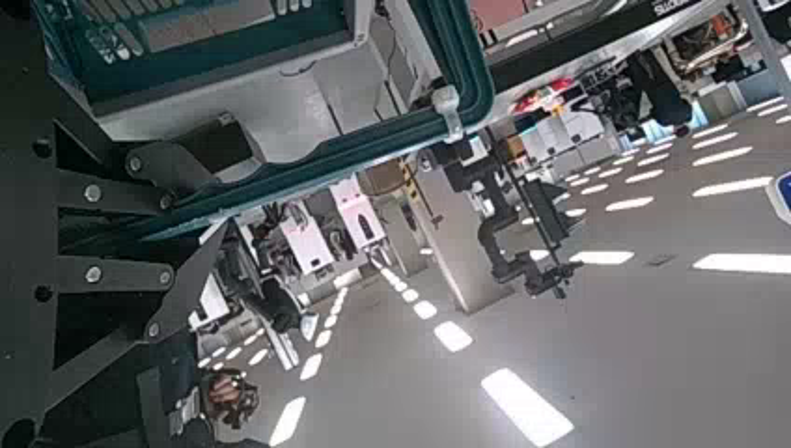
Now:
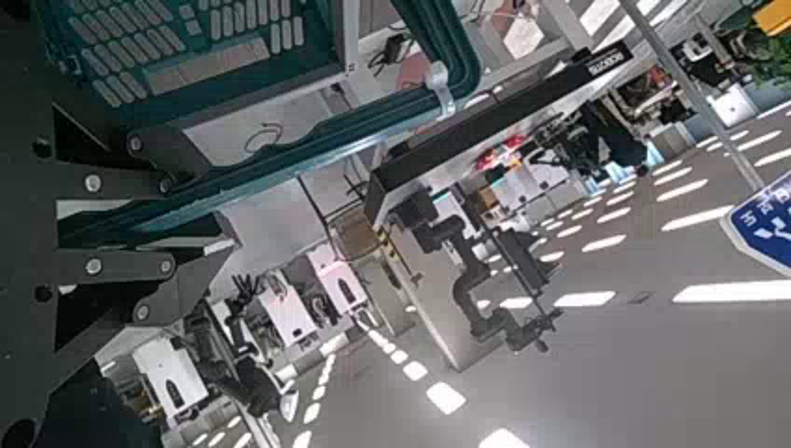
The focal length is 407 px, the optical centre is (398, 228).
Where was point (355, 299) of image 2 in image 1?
[373, 236]
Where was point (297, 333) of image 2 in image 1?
[315, 263]
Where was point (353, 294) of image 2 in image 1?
[372, 230]
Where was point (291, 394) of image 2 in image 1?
[312, 316]
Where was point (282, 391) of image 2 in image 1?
[303, 312]
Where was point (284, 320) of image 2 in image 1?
[303, 249]
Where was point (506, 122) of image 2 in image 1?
[552, 64]
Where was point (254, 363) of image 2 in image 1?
[278, 284]
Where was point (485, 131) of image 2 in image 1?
[530, 71]
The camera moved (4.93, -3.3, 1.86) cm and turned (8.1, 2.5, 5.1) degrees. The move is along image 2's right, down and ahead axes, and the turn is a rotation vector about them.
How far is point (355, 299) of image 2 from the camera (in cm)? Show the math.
Same point in image 1: (373, 236)
Lens distortion: small
Corrected for the turn = (373, 236) rotated by (-8.1, -2.5, -5.1) degrees = (358, 297)
Parallax in x = 358 − 355 = 3 px, too small to triangulate
Depth by eye ≈ 600.2 cm
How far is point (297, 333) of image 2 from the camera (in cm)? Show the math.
Same point in image 1: (315, 263)
Lens distortion: small
Corrected for the turn = (315, 263) rotated by (-8.1, -2.5, -5.1) degrees = (300, 331)
Parallax in x = 300 − 297 = 3 px, too small to triangulate
Depth by eye ≈ 578.9 cm
